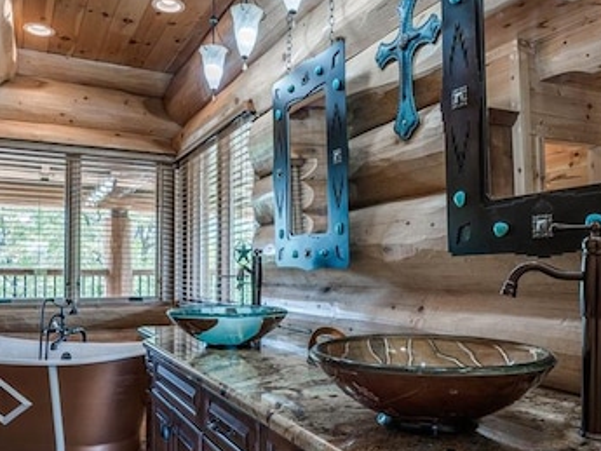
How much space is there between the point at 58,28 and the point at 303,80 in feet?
7.69

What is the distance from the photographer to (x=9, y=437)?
3287mm

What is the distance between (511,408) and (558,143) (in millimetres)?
668

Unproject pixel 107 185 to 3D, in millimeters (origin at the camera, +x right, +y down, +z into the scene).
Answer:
(-1676, -338, 4925)

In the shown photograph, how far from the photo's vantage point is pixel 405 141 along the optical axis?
2033 millimetres

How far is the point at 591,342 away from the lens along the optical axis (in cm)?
109

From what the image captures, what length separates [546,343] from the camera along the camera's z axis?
1480 millimetres

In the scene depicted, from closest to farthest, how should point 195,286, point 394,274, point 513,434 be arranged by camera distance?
point 513,434 → point 394,274 → point 195,286

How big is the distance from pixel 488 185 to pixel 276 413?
2.84ft

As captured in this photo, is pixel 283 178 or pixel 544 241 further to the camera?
pixel 283 178

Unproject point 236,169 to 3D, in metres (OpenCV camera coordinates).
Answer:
(-0.44, -0.37, 3.85)

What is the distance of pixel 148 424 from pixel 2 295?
7.49 ft

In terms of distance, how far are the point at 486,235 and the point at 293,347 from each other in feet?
3.42

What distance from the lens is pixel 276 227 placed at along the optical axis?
2.83 m

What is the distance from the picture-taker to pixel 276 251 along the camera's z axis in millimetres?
2871

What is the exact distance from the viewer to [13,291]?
178 inches

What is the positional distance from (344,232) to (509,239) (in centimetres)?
84

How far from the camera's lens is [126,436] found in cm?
338

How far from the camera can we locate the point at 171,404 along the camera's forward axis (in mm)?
2301

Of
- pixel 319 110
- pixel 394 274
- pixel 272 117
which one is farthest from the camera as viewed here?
pixel 272 117

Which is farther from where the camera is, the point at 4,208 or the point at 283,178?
the point at 4,208

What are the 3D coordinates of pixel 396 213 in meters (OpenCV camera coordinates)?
(0.35, -0.04, 2.07)
